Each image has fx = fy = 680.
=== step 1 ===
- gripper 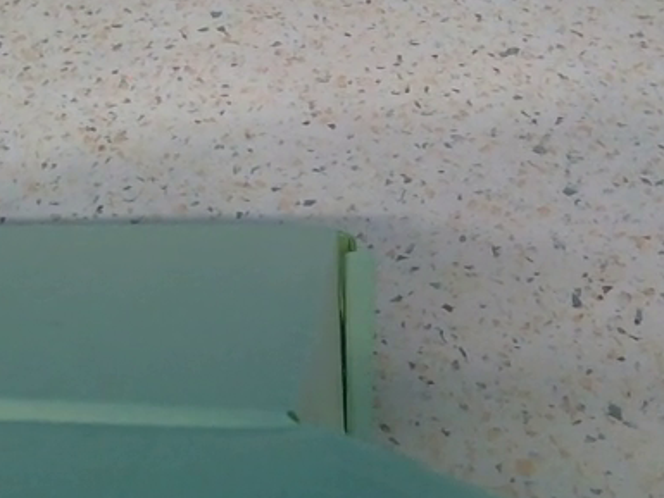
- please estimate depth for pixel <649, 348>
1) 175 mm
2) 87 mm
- 1
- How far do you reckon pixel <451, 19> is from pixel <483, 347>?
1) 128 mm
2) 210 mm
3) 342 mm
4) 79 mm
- 1
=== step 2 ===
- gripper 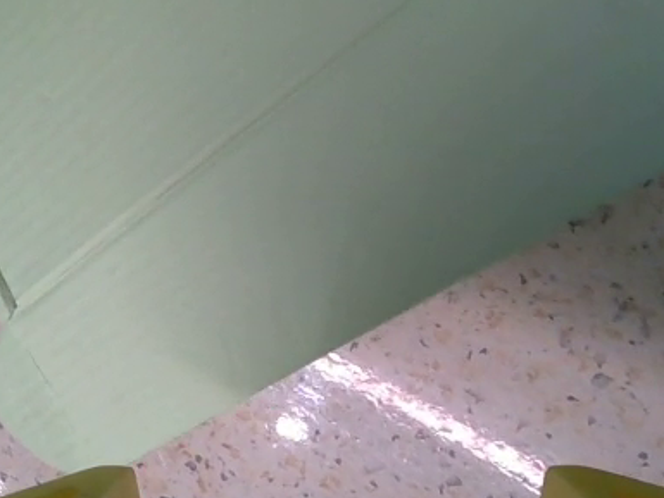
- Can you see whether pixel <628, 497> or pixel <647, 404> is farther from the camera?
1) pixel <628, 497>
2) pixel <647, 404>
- 2
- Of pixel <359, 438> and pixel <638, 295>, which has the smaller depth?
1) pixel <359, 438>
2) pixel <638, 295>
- 2
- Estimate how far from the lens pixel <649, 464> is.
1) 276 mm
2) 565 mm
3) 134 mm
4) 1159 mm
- 3
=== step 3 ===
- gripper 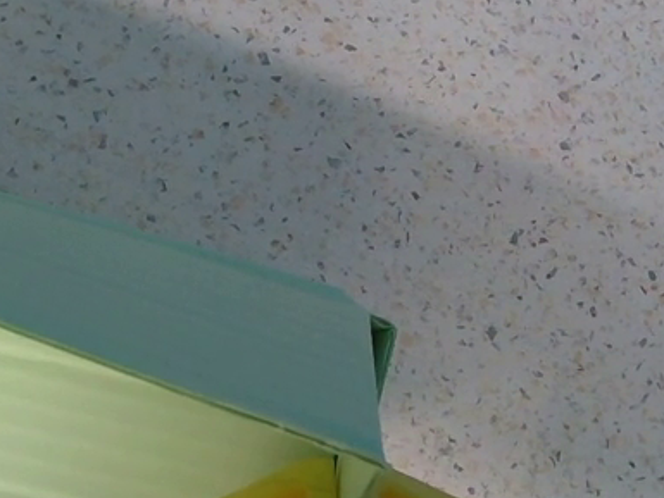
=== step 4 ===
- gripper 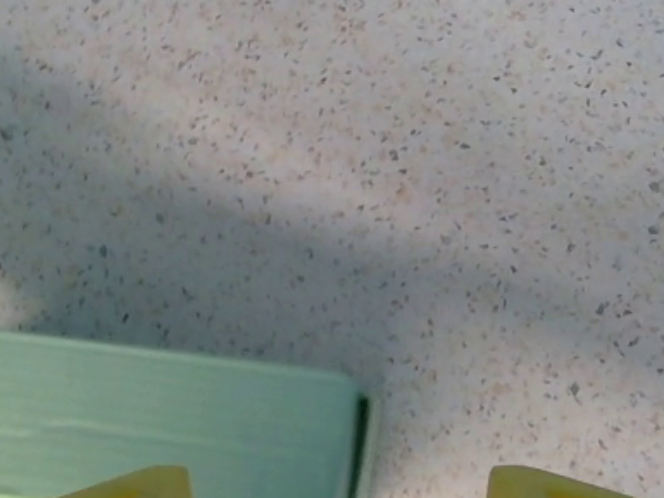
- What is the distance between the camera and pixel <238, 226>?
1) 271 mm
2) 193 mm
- 1
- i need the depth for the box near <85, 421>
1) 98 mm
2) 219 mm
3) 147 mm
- 3
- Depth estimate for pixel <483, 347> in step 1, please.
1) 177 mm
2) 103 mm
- 1
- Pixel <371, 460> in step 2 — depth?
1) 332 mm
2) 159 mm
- 2
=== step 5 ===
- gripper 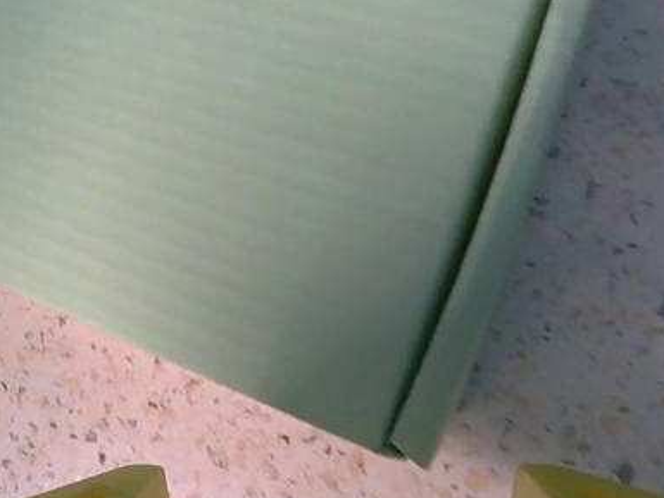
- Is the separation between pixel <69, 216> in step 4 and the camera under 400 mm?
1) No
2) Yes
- 2
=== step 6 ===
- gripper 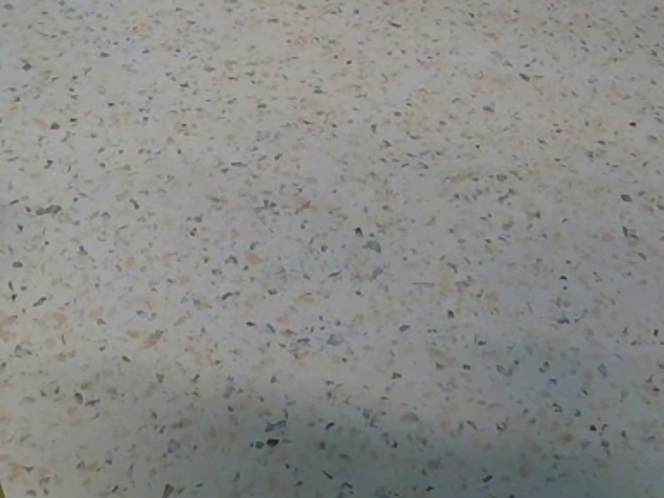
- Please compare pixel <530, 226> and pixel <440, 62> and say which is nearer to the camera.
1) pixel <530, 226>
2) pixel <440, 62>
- 1
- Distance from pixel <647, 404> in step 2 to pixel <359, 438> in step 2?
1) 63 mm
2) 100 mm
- 1
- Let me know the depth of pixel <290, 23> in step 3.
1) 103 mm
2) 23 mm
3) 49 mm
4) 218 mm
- 4
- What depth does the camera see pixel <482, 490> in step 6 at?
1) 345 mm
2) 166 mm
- 2
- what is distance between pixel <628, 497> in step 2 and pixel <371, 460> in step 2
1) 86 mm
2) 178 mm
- 1
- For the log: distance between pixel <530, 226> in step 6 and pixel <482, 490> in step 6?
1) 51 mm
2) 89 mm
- 2
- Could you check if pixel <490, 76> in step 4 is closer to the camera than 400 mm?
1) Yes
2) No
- 1
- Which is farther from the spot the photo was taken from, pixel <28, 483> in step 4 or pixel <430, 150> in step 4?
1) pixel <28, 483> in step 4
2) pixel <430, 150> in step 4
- 2
